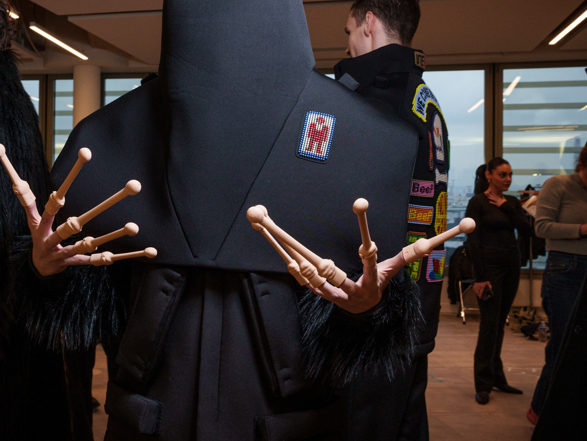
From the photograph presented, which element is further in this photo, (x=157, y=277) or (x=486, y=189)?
(x=486, y=189)

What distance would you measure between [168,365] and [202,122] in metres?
0.36

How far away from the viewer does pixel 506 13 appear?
4.76 meters

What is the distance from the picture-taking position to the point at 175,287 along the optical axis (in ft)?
2.86

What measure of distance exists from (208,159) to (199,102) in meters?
0.08

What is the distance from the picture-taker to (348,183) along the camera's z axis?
2.90 feet

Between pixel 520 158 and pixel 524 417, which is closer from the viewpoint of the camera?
pixel 524 417

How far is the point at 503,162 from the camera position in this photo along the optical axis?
3.96 m

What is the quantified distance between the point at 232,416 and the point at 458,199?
6.71 m

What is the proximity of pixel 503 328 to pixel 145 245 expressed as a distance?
3.32 metres

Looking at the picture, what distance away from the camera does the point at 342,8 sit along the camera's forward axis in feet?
14.8

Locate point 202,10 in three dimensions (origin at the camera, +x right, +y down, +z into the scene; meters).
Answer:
(-0.13, -0.31, 0.86)

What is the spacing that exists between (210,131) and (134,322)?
312mm

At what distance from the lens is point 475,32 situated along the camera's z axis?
211 inches

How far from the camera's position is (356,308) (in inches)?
31.1

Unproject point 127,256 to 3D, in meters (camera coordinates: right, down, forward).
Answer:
(-0.22, 0.05, 0.76)

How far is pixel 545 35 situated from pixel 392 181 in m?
5.25

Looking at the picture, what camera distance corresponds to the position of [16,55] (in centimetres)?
144

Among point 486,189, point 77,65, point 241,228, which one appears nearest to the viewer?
point 241,228

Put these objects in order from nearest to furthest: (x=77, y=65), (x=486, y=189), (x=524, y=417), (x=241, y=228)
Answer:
1. (x=241, y=228)
2. (x=524, y=417)
3. (x=486, y=189)
4. (x=77, y=65)

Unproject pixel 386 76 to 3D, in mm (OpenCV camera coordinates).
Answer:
(231, -364, 1534)

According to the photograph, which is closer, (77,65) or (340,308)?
(340,308)

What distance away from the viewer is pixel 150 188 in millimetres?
891
